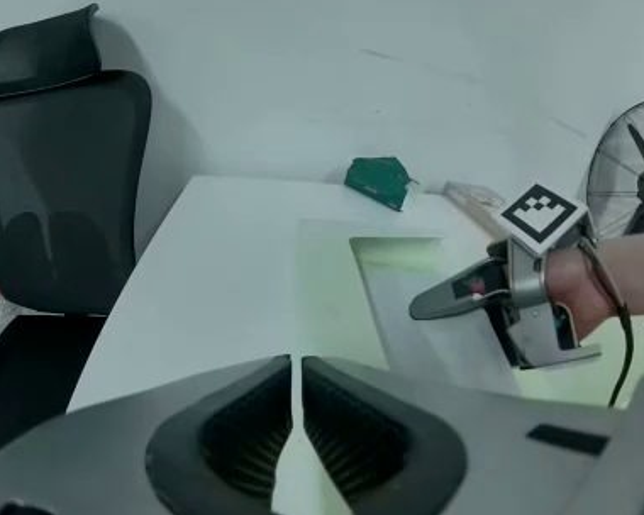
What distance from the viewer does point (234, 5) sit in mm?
350

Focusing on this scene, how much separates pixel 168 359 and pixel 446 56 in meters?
0.790

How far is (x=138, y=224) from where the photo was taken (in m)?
0.606

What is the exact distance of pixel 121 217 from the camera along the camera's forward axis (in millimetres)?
437

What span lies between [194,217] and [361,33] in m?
0.524

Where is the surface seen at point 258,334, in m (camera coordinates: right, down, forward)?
(-0.070, 0.088, 0.280)

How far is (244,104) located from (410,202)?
431mm

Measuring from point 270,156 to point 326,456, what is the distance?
591mm

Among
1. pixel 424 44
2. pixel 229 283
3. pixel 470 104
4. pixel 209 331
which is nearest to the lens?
pixel 209 331

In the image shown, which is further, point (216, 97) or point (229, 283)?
point (216, 97)

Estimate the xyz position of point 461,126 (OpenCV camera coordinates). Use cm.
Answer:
(38.6, -34.4, 59.9)

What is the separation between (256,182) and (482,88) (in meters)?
0.645

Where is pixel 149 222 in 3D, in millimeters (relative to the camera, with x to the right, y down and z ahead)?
(-476, -88, 613)

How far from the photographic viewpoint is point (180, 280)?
0.311 m

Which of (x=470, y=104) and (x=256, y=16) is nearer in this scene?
(x=256, y=16)

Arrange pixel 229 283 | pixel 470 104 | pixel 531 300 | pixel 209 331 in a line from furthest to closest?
pixel 470 104
pixel 229 283
pixel 209 331
pixel 531 300

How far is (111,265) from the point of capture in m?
0.482

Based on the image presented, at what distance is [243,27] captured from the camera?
0.383m

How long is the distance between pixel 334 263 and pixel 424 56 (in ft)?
1.828

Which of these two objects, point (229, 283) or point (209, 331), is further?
point (229, 283)

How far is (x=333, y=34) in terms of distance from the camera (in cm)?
42.4

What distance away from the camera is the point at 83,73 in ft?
0.933

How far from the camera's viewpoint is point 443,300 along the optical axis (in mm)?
258
